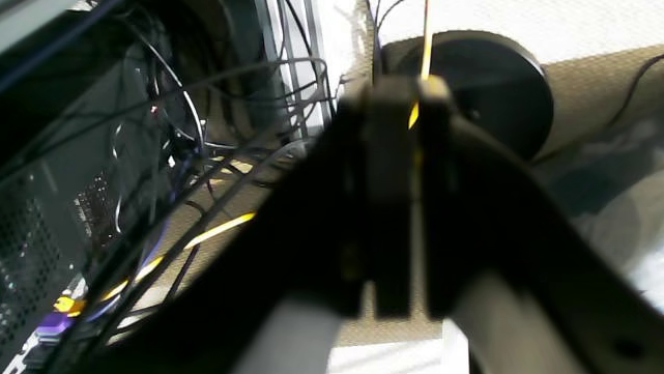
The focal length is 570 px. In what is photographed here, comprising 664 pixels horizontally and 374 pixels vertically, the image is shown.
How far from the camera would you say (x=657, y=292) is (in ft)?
1.792

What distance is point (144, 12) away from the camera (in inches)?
26.96

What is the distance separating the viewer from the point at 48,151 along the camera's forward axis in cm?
52.4

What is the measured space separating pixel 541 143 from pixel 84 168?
533mm

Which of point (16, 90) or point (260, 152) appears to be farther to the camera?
point (260, 152)

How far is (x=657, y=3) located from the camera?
1.952 ft

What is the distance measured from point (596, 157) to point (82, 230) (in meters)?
0.594

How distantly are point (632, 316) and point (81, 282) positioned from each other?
1.986ft

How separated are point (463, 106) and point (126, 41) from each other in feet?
1.301

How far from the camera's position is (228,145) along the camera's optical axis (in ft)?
2.532

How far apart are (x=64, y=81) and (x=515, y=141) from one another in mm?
519

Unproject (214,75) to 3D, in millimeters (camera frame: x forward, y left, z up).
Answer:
(717, 141, 139)

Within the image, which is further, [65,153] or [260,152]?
[260,152]

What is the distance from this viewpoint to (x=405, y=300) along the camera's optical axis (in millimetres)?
95

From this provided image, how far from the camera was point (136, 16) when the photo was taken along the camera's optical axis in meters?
0.685

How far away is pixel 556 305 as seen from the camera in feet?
0.203

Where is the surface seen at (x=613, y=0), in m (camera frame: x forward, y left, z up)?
(0.601, -0.322, 0.213)

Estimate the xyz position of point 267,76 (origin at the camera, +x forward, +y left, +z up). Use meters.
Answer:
(0.692, 0.074, 0.134)

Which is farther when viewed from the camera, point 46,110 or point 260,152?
point 260,152

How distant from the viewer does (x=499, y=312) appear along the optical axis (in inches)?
3.03

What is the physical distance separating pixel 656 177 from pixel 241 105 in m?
0.505
